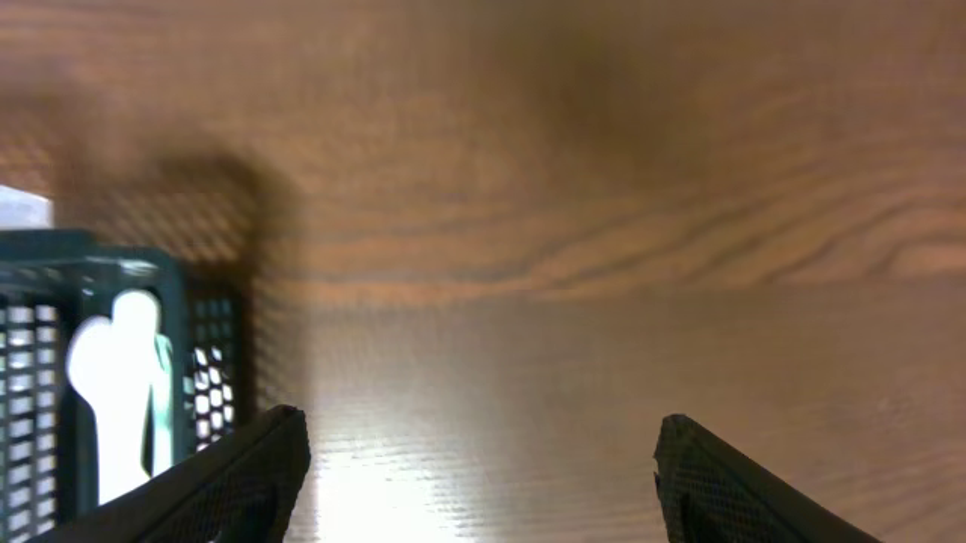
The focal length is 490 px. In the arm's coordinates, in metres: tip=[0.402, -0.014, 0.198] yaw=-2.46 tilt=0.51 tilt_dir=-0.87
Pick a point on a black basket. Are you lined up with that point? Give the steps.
Black basket: at (58, 483)
Where the gripper would land: (482, 352)
Error right in the picture ≈ -0.245 m
Error up in the picture ≈ -0.077 m
Picture right, in the arm's axes = (cos(yaw), sin(yaw)) = (cos(-2.46), sin(-2.46)) = (-0.777, -0.630)
Picture up, in the arm's axes = (-sin(yaw), cos(yaw)) = (0.630, -0.777)
Move = error right × picture right + error up × picture up = -0.245 × (-0.777, -0.630) + (-0.077) × (0.630, -0.777) = (0.142, 0.214) m
Target = tip + move = (0.402, -0.014) + (0.142, 0.214) = (0.544, 0.200) m
Distance to move = √(0.142² + 0.214²) = 0.257 m
Lined up (within 0.02 m)? 0.257 ≥ 0.02, so no
